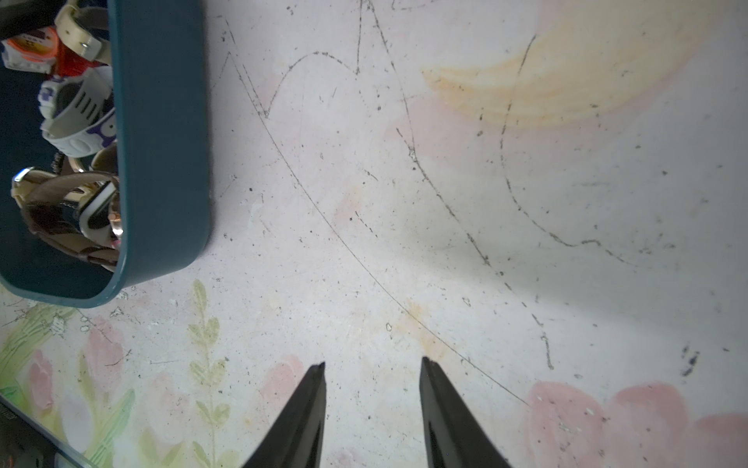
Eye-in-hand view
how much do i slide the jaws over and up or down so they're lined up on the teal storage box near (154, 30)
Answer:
0.128 m left, 0.117 m up
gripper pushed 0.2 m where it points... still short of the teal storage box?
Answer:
nope
